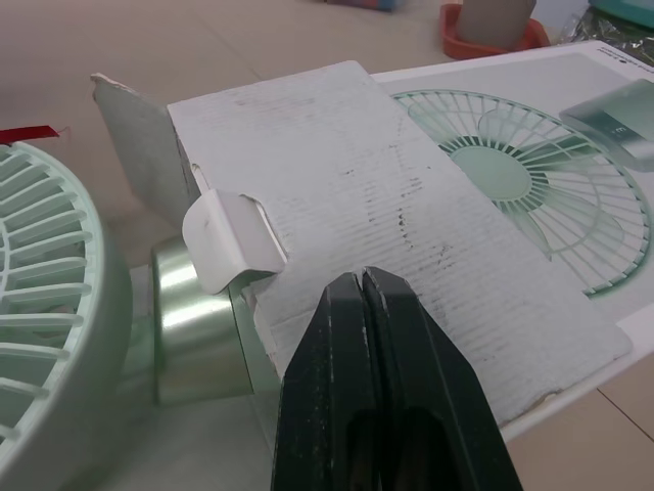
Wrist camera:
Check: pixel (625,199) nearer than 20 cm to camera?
Yes.
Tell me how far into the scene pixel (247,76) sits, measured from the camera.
About 33.8 cm from the camera.
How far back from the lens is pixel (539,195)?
Looks like 14.0 cm.
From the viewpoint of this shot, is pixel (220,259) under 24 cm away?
Yes.
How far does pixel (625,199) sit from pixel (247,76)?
Close to 29.3 cm.
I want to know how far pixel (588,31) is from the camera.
Approximately 34.3 cm.
